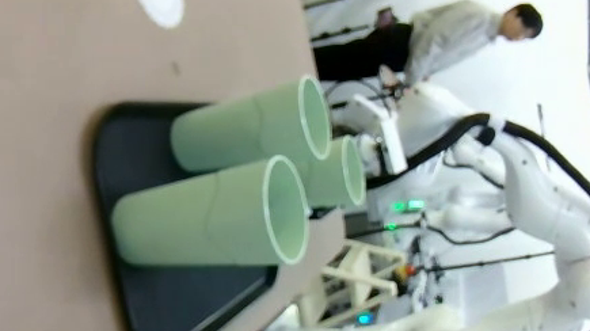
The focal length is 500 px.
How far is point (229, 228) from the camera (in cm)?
37.0
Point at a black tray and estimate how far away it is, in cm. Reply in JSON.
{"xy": [177, 305], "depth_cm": 50.4}
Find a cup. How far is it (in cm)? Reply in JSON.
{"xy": [236, 216], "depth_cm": 36.5}
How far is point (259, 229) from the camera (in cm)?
35.8
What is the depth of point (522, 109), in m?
3.19
